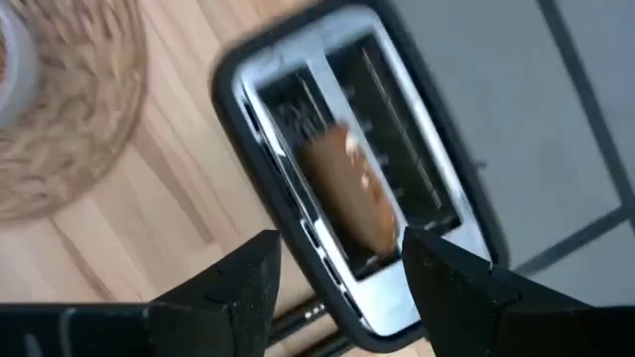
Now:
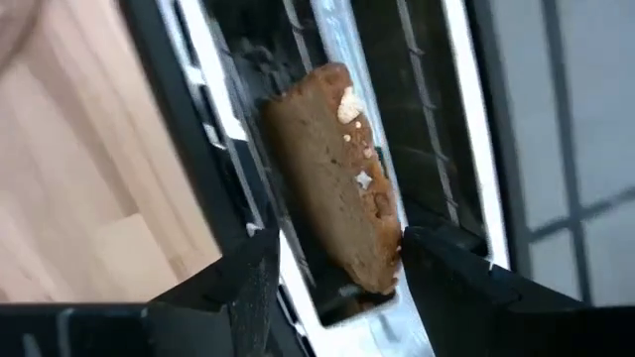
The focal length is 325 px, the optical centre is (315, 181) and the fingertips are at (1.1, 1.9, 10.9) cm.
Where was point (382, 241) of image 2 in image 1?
[381, 215]
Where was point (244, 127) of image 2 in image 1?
[291, 162]
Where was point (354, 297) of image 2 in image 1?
[377, 263]
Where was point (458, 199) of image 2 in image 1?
[435, 186]
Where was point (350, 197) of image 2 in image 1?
[359, 193]
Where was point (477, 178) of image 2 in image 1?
[441, 170]
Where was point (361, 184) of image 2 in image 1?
[364, 185]
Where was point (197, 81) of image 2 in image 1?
[261, 141]
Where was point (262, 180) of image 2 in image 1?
[307, 193]
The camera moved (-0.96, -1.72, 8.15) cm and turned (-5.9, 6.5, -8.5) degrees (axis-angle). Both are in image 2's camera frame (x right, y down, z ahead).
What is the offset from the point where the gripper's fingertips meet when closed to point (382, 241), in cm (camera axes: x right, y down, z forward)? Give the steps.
Match in image 1: (381, 215)
Lens distortion: small
With the camera's turn undone = (381, 215) rotated by (5.9, -6.5, 8.5) degrees = (340, 188)
Disparity in y = 188 − 241 = -53 px
Pixels from centre = 188 − 181 = 7 px
Depth = (focal length × move down − pixels from centre × move ahead) ÷ disparity = (325 × (-1.72) − 7 × 8.15) ÷ (-53) = (-559 − 57.05) ÷ (-53) = -616.05 ÷ (-53) = 11.6 cm
Right of the camera = (x − centre x) × depth ÷ focal length = (382 − 315) × 11.6 ÷ 325 = 2.4 cm
Down from the camera = (y − centre y) × depth ÷ focal length = (241 − 181) × 11.6 ÷ 325 = 2.1 cm
From the fingertips = (right, down, depth) − fingertips = (2.4, 2.1, 11.6) − (1.1, 1.9, 10.9) = (1.3, 0.2, 0.7) cm
Between the fingers? maybe
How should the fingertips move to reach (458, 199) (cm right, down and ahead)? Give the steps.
Match in image 1: (435, 186)
Lens distortion: small
With the camera's turn undone = (435, 186) rotated by (5.9, -6.5, 8.5) degrees = (395, 167)
Disparity in x = 395 − 458 = -63 px
Pixels from centre = 395 − 315 = 80 px
Depth = (focal length × move right − pixels from centre × move ahead) ÷ disparity = (325 × (-0.96) − 80 × 8.15) ÷ (-63) = (-312 − 652) ÷ (-63) = -964 ÷ (-63) = 15.3 cm
Right of the camera = (x − centre x) × depth ÷ focal length = (458 − 315) × 15.3 ÷ 325 = 6.7 cm
Down from the camera = (y − centre y) × depth ÷ focal length = (199 − 181) × 15.3 ÷ 325 = 0.8 cm
From the fingertips = (right, down, depth) − fingertips = (6.7, 0.8, 15.3) − (1.1, 1.9, 10.9) = (5.6, -1.1, 4.4) cm
Between the fingers? no
